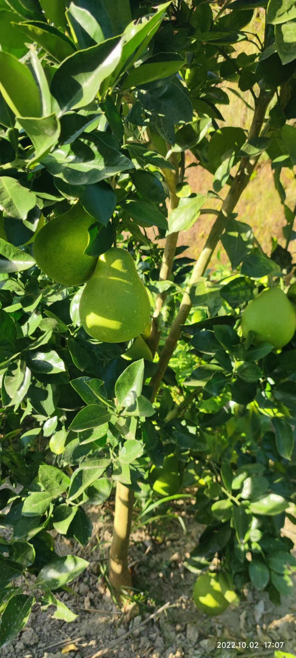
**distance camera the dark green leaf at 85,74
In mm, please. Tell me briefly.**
Roughly 807 millimetres from the viewpoint.

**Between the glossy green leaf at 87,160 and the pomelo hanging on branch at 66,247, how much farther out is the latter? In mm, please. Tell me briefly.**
223 millimetres, approximately.

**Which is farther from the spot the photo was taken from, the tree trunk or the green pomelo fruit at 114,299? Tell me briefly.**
Looks like the tree trunk.

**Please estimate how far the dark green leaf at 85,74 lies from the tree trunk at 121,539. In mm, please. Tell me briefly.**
approx 1684 millimetres

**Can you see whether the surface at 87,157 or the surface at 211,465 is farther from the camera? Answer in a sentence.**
That would be the surface at 211,465.

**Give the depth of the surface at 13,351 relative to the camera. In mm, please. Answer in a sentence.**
The camera is 1362 millimetres from the surface at 13,351.

